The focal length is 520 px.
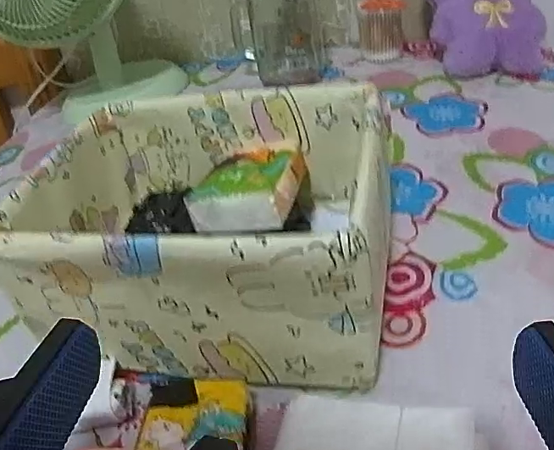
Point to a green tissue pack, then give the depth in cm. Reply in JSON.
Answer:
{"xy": [246, 191], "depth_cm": 27.5}

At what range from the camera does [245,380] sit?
10.08 inches

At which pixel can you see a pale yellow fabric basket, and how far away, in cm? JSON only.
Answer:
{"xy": [224, 302], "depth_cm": 22.1}

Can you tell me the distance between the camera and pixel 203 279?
213 mm

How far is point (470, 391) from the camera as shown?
9.16 inches

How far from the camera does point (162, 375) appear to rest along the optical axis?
0.272 meters

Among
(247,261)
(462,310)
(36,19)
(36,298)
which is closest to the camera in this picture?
(247,261)

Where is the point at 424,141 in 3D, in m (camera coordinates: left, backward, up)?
(-0.127, -0.433, 0.071)

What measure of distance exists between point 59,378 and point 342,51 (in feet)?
2.076

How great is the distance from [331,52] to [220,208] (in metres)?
0.453

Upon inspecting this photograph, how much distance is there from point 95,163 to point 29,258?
12.4 cm

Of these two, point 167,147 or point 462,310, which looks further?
point 167,147

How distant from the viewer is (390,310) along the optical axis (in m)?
0.286

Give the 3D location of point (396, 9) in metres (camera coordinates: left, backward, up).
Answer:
(-0.137, -0.552, 0.246)

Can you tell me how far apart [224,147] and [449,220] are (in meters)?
0.159

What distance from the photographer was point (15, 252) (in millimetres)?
225

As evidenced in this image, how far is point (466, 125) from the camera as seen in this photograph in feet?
1.462

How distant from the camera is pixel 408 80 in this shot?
547 mm

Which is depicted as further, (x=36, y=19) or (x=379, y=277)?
(x=36, y=19)
